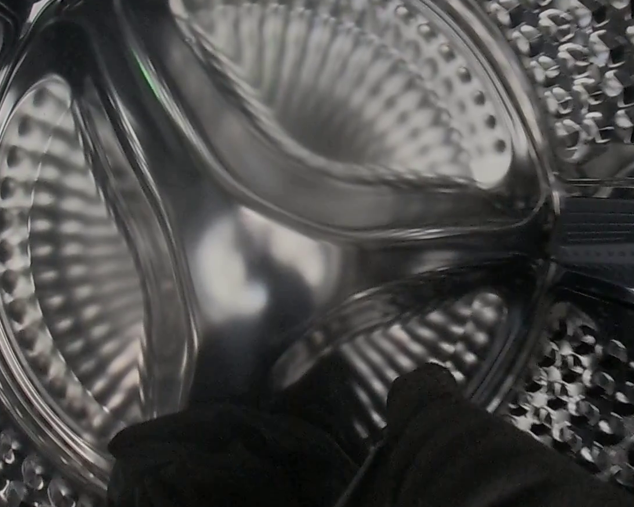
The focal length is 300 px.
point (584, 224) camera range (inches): 6.7
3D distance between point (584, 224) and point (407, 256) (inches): 5.7
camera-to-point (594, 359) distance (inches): 6.4
